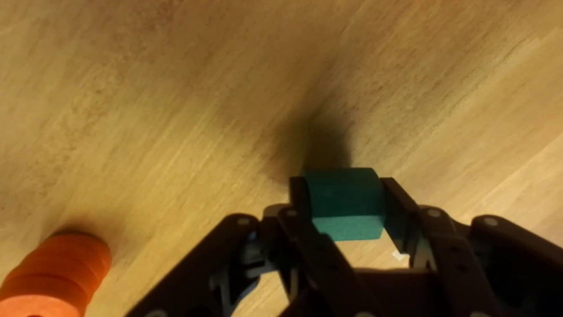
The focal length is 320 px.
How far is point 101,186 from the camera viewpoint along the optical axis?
0.161 metres

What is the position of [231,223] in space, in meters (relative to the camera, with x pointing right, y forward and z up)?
(-0.019, 0.116, -0.023)

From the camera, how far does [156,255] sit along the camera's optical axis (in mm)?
193

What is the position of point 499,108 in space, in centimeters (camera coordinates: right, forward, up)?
(13.1, 19.4, 3.1)

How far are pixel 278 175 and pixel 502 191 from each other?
17.3 centimetres

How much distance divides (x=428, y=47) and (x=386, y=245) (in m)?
0.141

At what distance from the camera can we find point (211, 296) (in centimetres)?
8.7

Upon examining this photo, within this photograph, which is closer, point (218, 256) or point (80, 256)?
point (218, 256)

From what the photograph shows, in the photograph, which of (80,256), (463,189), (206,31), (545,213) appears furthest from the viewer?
(545,213)

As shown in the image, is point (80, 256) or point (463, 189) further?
point (463, 189)

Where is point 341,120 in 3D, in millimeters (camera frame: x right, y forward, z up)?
(31, 173, 21)

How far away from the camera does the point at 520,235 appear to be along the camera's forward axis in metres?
0.110

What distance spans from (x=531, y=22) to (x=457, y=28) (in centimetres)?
4.4

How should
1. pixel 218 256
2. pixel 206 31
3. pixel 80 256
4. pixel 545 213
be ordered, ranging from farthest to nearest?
pixel 545 213 > pixel 80 256 > pixel 206 31 > pixel 218 256

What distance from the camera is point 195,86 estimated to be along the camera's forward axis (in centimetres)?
14.6

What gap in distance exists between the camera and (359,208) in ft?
0.493

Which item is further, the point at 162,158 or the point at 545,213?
the point at 545,213

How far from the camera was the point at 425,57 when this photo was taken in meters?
0.165

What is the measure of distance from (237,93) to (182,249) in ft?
0.339

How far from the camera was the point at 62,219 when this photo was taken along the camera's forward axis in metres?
0.166

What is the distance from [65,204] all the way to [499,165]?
10.40 inches

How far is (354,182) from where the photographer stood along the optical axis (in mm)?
157

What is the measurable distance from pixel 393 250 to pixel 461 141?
95 millimetres
